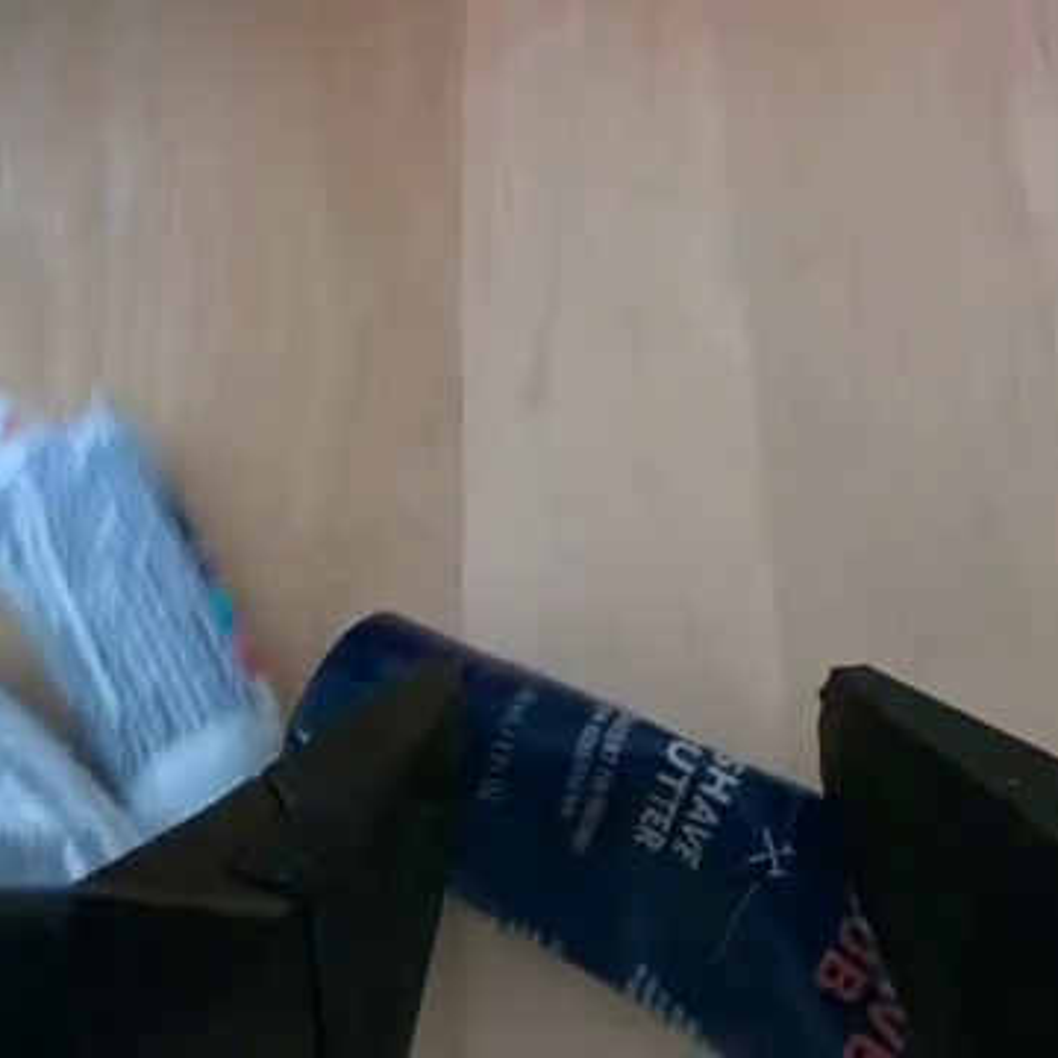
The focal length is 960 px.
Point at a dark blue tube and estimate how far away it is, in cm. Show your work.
Position in the image: (650, 856)
Opposite edges: (555, 954), (679, 737)
Size in pixels = √((679 − 555)² + (954 − 737)²) = 250 px
Actual size ≈ 2.8 cm
Depth = focal length × actual size ÷ size in pixels = 960 × 2.8 ÷ 250 = 10.8 cm
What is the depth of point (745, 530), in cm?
13.8
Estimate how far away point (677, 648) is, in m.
0.13
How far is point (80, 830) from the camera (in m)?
0.12
